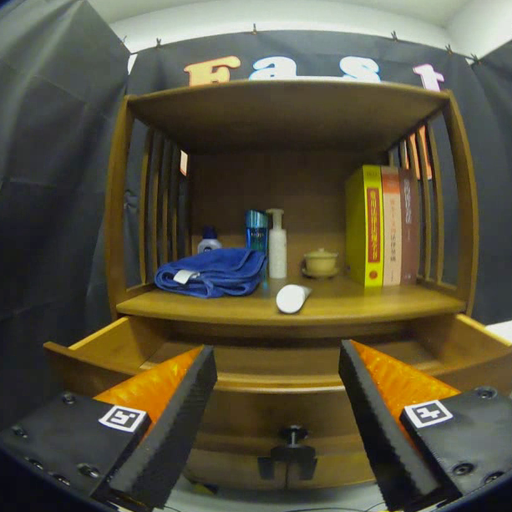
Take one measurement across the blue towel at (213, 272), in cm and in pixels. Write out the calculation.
True size: about 20.5 cm
Edges: (154, 277), (262, 269)
Size in pixels = sqrt((262 - 154)^2 + (277 - 269)^2) = 108 px
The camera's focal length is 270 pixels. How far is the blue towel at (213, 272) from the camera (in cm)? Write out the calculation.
Distance = focal length * true size / size in pixels = 270 * 20.5 / 108 = 51.2 cm
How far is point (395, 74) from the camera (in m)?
1.017
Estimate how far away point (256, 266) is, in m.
0.531
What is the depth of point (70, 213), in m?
0.724
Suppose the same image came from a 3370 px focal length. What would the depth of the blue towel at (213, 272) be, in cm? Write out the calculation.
Distance = focal length * true size / size in pixels = 3370 * 20.5 / 108 = 639.7 cm
